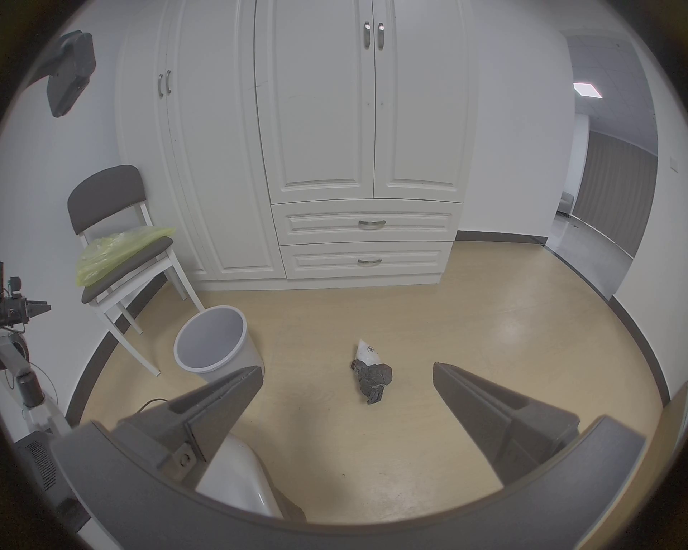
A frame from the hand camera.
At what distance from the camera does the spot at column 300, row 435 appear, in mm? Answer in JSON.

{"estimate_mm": 420}

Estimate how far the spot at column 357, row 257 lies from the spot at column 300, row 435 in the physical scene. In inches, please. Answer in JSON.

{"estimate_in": 27.5}

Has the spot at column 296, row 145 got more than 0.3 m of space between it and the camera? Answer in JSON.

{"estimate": true}

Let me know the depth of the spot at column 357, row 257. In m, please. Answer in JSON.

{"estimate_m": 0.826}

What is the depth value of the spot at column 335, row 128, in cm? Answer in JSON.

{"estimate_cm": 51.7}

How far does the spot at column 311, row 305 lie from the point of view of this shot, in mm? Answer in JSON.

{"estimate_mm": 850}

